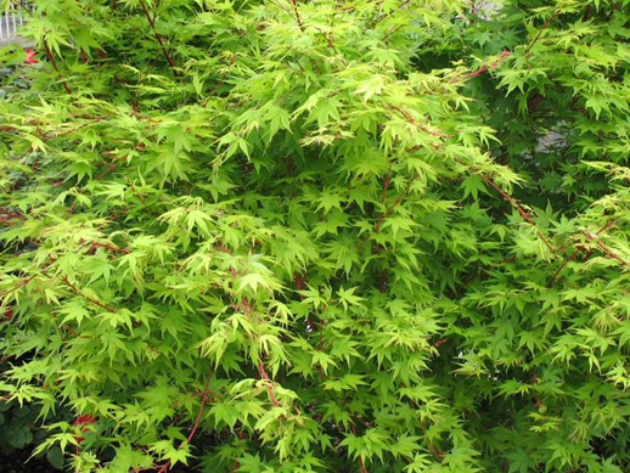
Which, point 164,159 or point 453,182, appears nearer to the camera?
point 164,159

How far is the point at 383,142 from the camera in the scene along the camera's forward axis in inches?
103

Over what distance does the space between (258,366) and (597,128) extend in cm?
187

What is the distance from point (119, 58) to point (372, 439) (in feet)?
6.51

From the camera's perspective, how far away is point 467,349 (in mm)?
3347

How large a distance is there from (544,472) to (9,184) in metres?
2.85

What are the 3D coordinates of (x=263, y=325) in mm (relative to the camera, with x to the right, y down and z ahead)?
(-164, 283, 2443)

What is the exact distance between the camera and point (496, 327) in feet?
10.4

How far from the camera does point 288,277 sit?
292cm

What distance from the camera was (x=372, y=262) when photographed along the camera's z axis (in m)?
3.11

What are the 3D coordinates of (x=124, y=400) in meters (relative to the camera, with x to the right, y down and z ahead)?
(-0.73, 0.63, 2.96)

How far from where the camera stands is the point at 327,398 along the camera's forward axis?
3065mm

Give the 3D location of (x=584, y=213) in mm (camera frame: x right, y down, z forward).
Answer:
(1144, -98, 3237)

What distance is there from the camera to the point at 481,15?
3.87 meters

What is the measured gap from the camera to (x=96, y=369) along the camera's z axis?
2.77 meters

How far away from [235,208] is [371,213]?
0.56m

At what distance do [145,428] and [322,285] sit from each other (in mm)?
847

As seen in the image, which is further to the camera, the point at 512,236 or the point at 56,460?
the point at 56,460

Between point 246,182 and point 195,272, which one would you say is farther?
point 246,182

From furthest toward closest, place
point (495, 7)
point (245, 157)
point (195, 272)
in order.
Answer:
point (495, 7), point (245, 157), point (195, 272)

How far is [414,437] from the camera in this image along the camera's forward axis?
118 inches

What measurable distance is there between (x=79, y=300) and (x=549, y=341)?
6.01ft

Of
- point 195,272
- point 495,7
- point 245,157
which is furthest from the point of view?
point 495,7
